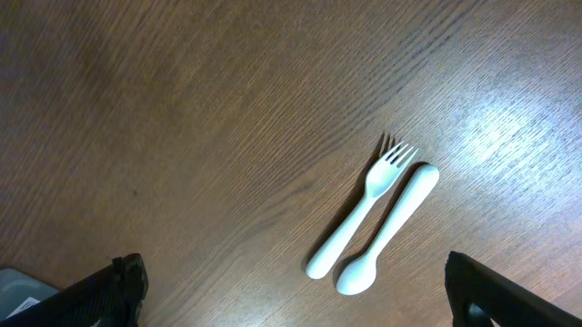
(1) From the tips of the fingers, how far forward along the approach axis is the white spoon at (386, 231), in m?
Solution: about 0.154m
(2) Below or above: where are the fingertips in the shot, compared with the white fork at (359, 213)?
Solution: below
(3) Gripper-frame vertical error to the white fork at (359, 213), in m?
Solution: 0.081m down
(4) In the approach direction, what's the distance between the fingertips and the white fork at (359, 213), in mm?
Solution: about 151mm
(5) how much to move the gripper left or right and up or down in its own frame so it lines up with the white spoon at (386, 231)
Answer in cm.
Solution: 9.1cm to the right; 10.2cm down
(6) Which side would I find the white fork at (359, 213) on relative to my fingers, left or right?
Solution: right
